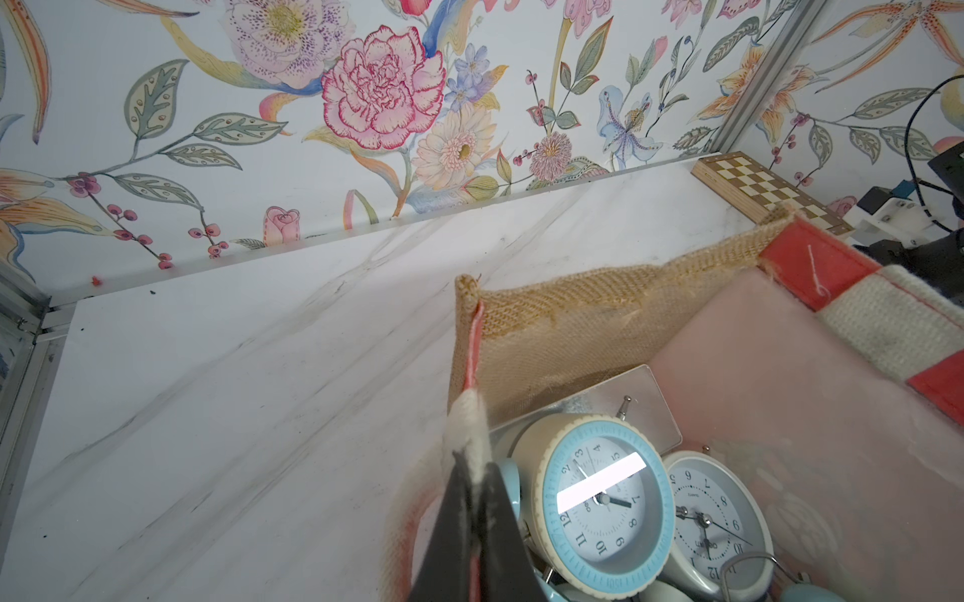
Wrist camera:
The along-axis distance from the fingertips to the round clock at (606,499) works out to 5 cm.
Seen from the wrist camera, the round clock at (606,499) sits off the gripper axis vertically, at 8 cm down.
Getting the fingertips onto the canvas bag at (574,323) requires moving 4 cm right, 1 cm up and 7 cm forward.
The sideways correction needed to align the end effector with the round clock at (606,499) is 7 cm right.
